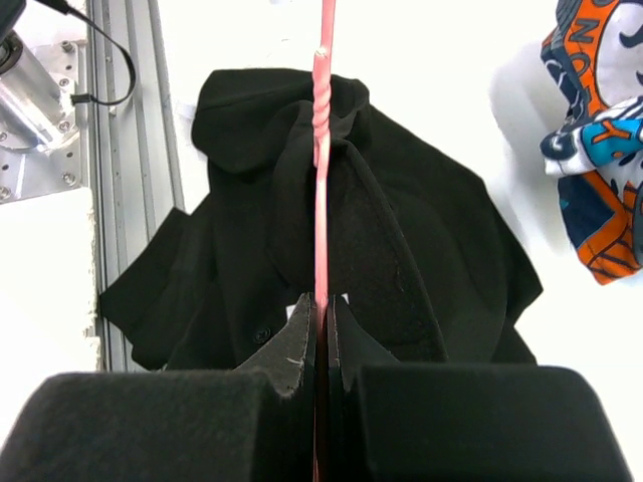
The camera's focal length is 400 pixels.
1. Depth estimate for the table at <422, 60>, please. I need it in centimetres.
It's roughly 45.4 centimetres from the lens.
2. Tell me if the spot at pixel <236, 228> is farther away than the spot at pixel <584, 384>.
yes
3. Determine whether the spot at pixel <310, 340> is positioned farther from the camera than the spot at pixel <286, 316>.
no
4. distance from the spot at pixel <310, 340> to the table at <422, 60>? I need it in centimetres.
Estimated: 44.1 centimetres.
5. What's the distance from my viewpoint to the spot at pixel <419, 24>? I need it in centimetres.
Estimated at 47.8 centimetres.
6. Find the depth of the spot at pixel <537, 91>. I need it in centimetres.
Close to 43.7 centimetres.
